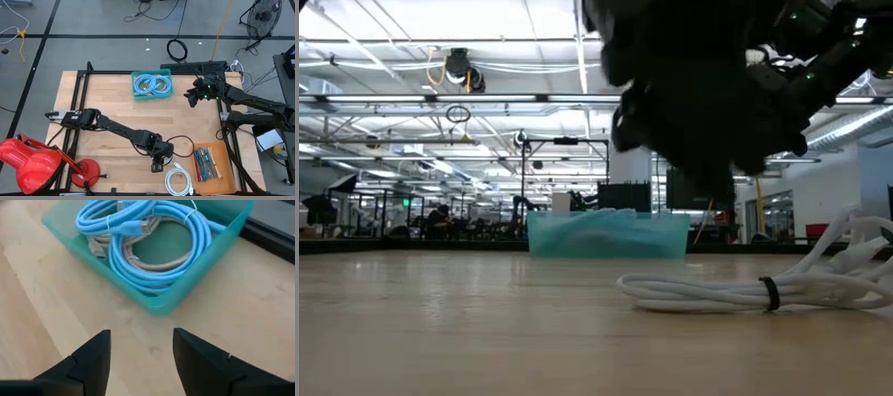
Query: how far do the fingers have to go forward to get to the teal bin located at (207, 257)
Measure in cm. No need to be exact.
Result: 15 centimetres
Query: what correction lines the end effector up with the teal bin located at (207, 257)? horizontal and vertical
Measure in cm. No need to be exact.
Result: right: 9 centimetres, up: 2 centimetres
